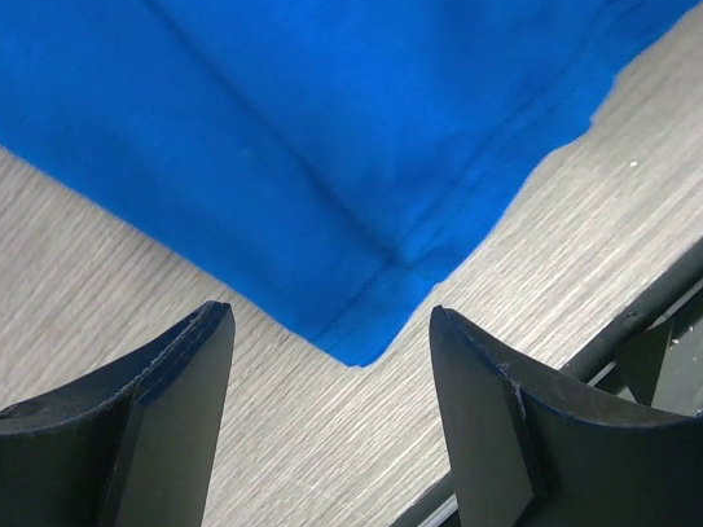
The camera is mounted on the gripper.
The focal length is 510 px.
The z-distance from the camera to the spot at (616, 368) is 0.26 metres.
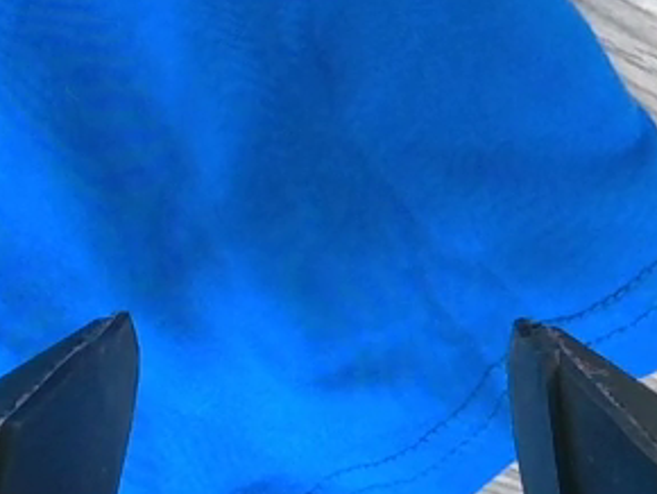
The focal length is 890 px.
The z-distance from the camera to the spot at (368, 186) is 0.16 metres.
